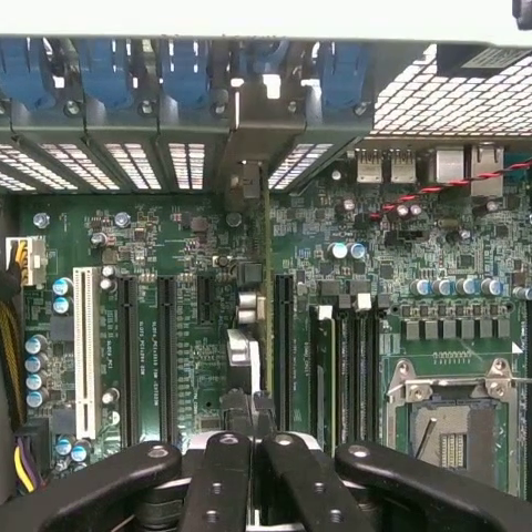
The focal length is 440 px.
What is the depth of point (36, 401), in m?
0.221
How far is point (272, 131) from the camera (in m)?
0.127
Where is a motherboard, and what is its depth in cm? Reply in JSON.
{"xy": [385, 318], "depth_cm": 23.7}
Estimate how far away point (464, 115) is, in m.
0.176
